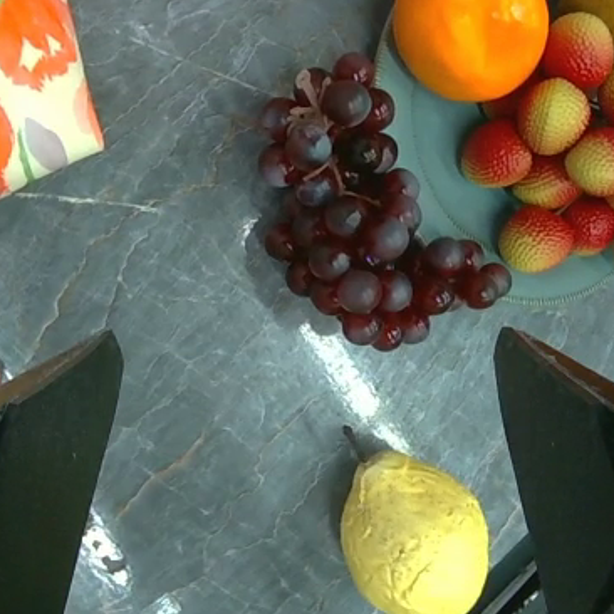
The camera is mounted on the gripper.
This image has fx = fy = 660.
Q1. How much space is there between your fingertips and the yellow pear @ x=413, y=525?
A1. 20.5 cm.

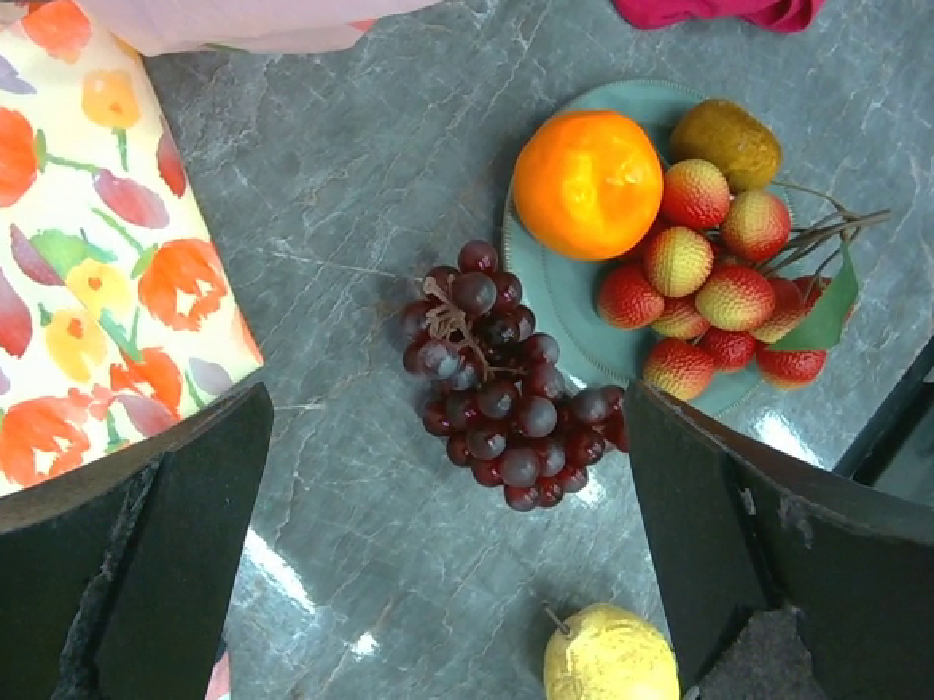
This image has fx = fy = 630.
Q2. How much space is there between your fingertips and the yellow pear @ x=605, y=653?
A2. 24.9 cm.

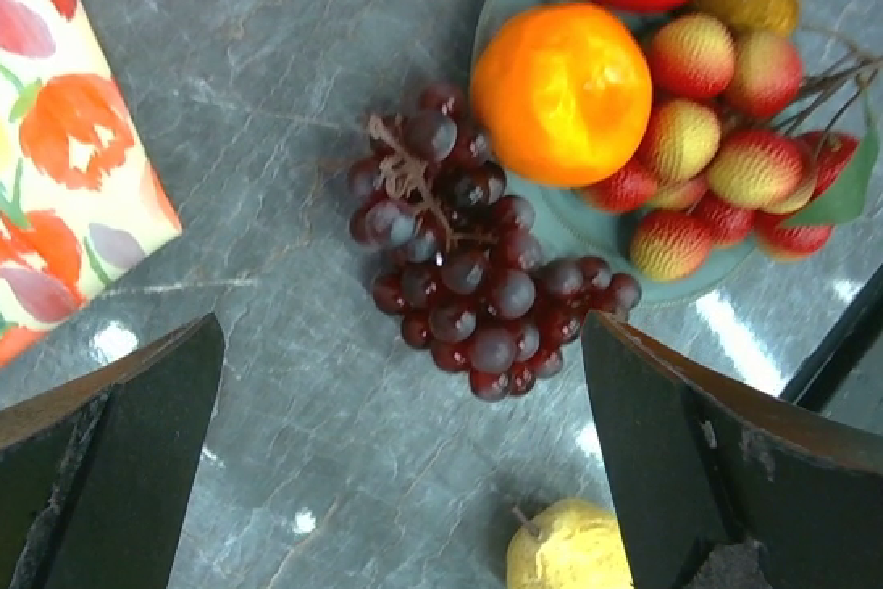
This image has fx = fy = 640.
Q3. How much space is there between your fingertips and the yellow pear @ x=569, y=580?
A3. 20.9 cm.

